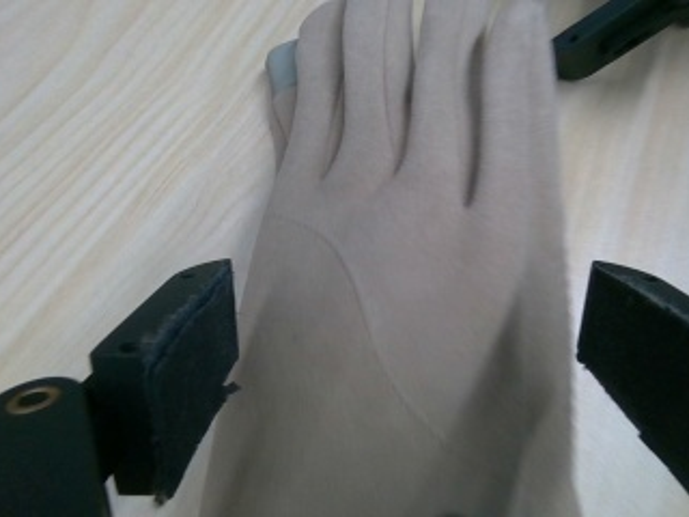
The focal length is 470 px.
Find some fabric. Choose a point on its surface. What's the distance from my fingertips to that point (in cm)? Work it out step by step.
Where the fingertips would meet: at (408, 289), depth ≈ 11.4 cm
Fabric: at (397, 414), depth ≈ 12.6 cm
Ahead = object depth − fingertip depth = 12.6 − 11.4 = 1.2 cm
Right of the fingertips ≈ -0.2 cm
Down from the fingertips ≈ 3.5 cm
Distance = √(ahead² + right² + down²) = √(1.2² + (-0.2)² + 3.5²) = 3.7 cm
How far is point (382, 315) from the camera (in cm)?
14.3
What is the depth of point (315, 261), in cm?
15.0
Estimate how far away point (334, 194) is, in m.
0.164
